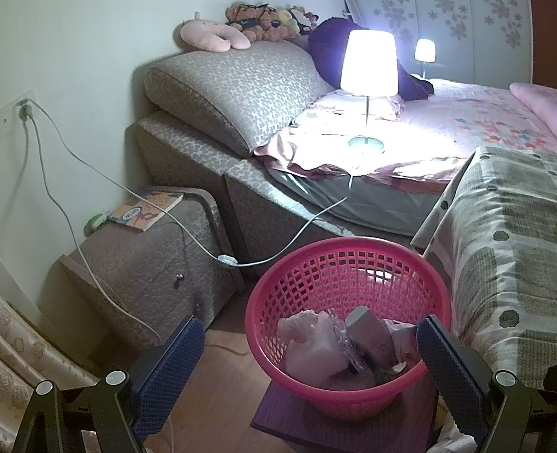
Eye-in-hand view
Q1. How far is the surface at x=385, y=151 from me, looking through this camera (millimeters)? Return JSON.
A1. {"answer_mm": 785}

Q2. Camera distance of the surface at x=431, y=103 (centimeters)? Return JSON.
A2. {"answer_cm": 119.4}

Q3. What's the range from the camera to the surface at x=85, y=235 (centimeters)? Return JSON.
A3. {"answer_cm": 83.3}

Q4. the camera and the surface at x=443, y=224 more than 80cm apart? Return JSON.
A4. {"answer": false}

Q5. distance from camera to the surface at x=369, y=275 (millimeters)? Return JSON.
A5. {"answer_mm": 354}

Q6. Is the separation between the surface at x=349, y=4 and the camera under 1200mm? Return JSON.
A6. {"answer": false}

